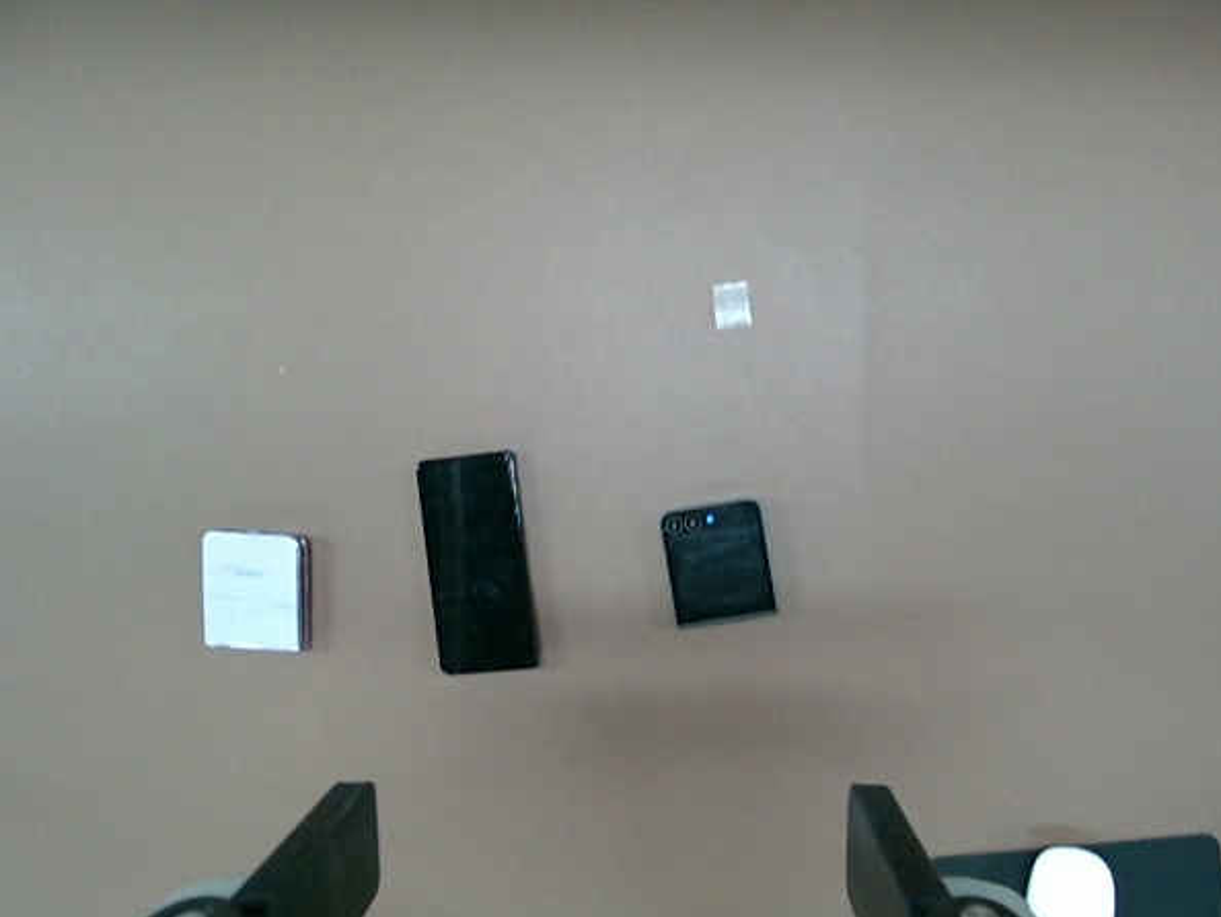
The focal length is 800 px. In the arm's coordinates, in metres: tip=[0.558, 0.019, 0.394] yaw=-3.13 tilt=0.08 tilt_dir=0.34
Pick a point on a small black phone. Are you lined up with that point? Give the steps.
Small black phone: at (473, 525)
Going straight down, the gripper lands at: (694, 525)
Error right in the picture ≈ -0.156 m
Error up in the picture ≈ 0.003 m
Picture right, in the arm's axes = (cos(yaw), sin(yaw)) = (cos(-3.13), sin(-3.13)) = (-1.000, -0.012)
Picture up, in the arm's axes = (-sin(yaw), cos(yaw)) = (0.012, -1.000)
Move = error right * picture right + error up * picture up = -0.156 * (-1.000, -0.012) + 0.003 * (0.012, -1.000) = (0.156, -0.001) m
Goal = tip + move = (0.558, 0.019) + (0.156, -0.001) = (0.714, 0.018) m
Distance to move = sqrt(0.156^2 + (-0.001)^2) = 0.156 m
Lined up (within 0.02 m)? 0.156 >= 0.02, so no
